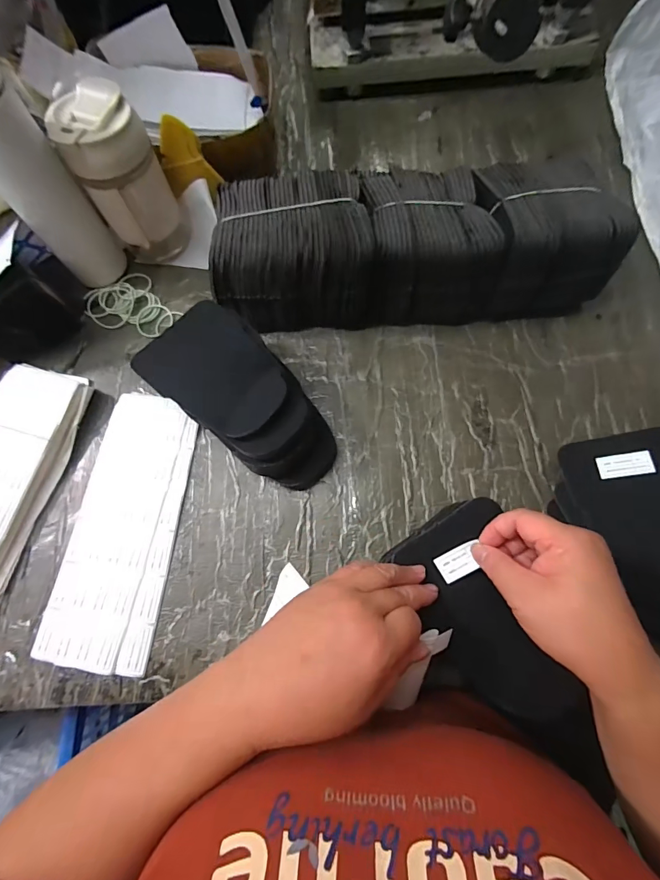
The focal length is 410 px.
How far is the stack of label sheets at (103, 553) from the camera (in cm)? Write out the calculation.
Endpoints: (154, 395), (85, 672)
True size ≈ 28.4 cm
Apparent size = √((154 − 85)² + (672 − 395)²) = 285 px
Distance from the camera = focal length × true size ÷ apparent size = 410 × 28.4 ÷ 285 = 40.9 cm
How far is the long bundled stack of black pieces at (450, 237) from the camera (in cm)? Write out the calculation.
Endpoints: (209, 256), (637, 237)
True size ≈ 45.3 cm
Apparent size = √((637 − 209)² + (256 − 237)²) = 428 px
Distance from the camera = focal length × true size ÷ apparent size = 410 × 45.3 ÷ 428 = 43.4 cm
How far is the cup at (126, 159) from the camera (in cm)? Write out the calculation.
Endpoints: (68, 91), (180, 254)
True size ≈ 21.1 cm
Apparent size = √((180 − 68)² + (254 − 91)²) = 198 px
Distance from the camera = focal length × true size ÷ apparent size = 410 × 21.1 ÷ 198 = 43.7 cm
